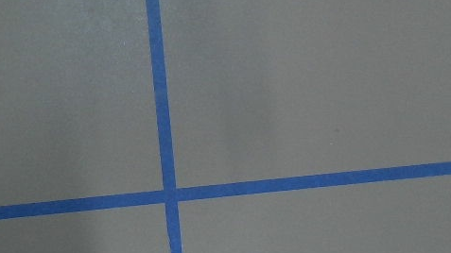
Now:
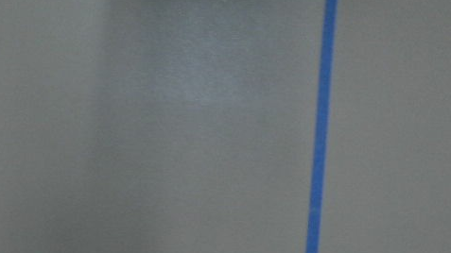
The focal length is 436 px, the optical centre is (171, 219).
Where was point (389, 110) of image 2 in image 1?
out of view
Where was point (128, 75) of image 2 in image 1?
out of view
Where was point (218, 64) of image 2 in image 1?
out of view
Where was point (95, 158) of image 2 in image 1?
out of view
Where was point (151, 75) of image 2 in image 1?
out of view
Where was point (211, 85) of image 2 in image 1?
out of view
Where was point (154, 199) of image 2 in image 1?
out of view
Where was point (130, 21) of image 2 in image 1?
out of view
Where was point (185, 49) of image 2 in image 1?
out of view
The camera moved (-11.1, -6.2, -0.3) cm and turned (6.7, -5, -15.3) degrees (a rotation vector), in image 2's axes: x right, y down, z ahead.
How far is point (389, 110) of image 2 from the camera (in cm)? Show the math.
Same point in image 1: out of view, so can't triangulate
Depth ≈ 35.4 cm
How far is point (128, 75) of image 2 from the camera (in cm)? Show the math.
Same point in image 1: out of view, so can't triangulate
Depth ≈ 36.8 cm
